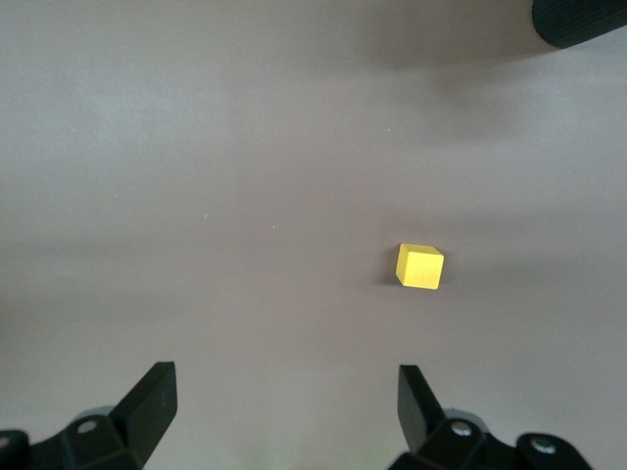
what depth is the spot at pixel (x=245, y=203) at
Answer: 0.545 m
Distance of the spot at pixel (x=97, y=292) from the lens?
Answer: 0.576 m
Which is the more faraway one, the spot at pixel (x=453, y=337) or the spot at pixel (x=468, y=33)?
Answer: the spot at pixel (x=453, y=337)
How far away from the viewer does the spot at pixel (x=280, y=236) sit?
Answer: 0.556 m
